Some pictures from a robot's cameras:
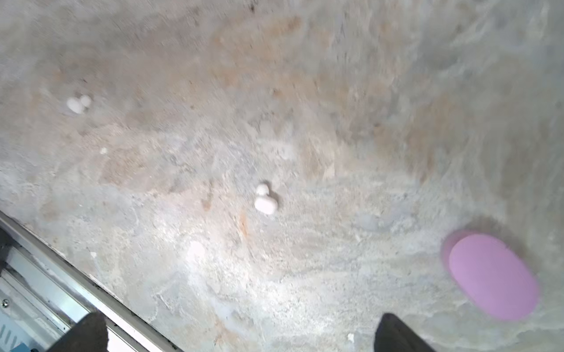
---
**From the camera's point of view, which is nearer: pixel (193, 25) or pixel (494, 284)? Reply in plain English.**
Looks like pixel (494, 284).

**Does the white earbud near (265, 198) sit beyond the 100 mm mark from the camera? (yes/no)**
Yes

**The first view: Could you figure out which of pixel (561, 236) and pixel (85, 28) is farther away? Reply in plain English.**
My answer is pixel (85, 28).

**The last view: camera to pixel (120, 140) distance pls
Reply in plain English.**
The depth is 306 mm.

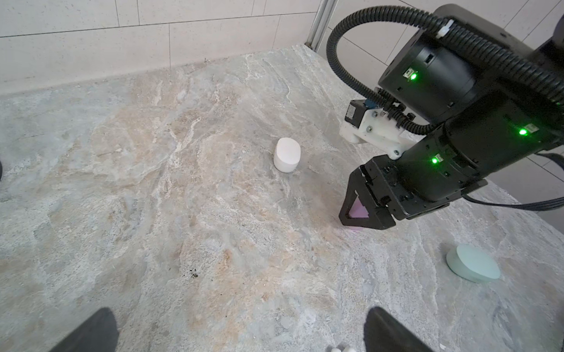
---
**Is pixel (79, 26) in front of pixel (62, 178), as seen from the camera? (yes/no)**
No

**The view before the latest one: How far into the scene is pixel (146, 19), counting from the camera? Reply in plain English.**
About 302 mm.

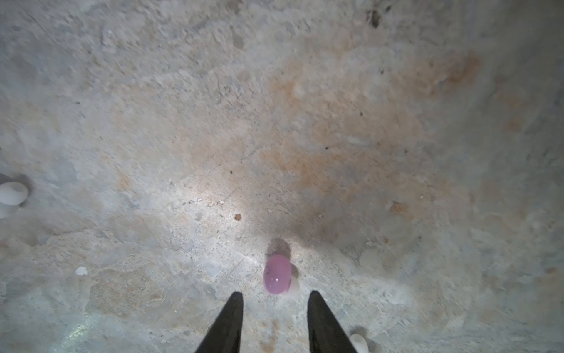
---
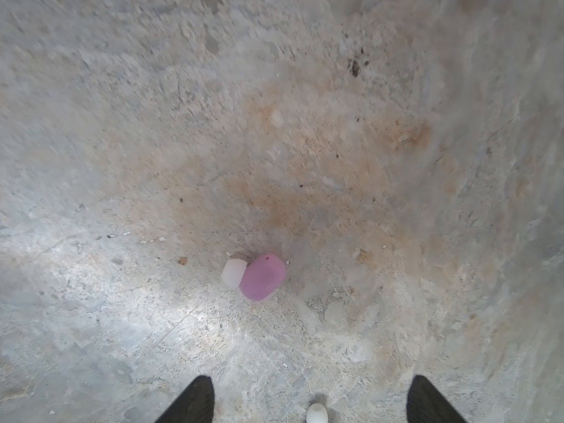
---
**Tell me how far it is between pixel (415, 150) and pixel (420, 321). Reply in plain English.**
Roughly 95 mm in a straight line.

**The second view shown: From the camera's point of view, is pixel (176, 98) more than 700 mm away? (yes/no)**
No

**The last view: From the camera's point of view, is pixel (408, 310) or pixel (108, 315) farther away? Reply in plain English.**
My answer is pixel (408, 310).

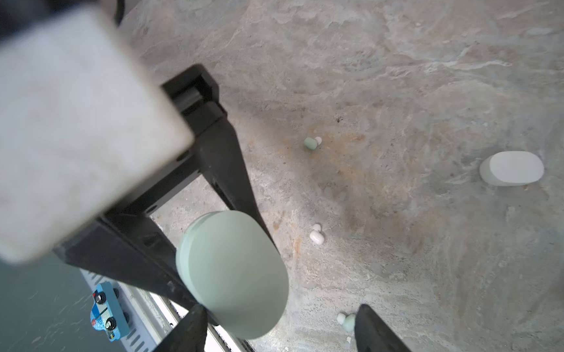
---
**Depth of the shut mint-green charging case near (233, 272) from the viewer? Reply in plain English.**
102 mm from the camera.

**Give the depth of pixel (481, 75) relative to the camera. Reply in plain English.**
356 mm.

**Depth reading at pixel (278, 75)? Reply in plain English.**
It's about 407 mm away.

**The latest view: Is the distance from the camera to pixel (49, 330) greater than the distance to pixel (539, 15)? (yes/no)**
No

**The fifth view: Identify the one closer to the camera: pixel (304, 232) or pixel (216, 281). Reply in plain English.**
The closer one is pixel (216, 281).

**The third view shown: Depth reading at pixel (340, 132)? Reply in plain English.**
Approximately 98 mm.

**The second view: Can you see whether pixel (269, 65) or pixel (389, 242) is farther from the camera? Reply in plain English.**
It's pixel (269, 65).

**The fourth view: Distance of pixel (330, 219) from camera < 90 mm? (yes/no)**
No

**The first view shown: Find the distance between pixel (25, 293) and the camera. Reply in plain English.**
Maybe 321 mm.

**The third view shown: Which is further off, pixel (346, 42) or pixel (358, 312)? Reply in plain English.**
Pixel (358, 312), it's more distant.

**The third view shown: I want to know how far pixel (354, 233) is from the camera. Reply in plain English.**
Its depth is about 112 mm.

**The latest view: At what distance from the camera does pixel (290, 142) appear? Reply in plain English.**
It's roughly 366 mm from the lens.

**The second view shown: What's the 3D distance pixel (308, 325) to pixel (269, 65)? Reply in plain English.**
~542 mm

